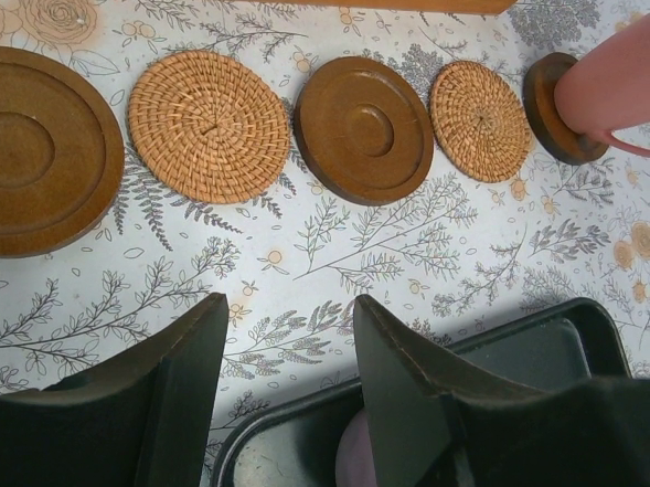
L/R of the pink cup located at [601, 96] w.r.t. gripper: right
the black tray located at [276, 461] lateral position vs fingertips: left by 0.4 in
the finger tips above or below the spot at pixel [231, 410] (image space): above
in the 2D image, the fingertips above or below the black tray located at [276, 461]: above
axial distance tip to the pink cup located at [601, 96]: 9.4 in
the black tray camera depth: 9.7 in
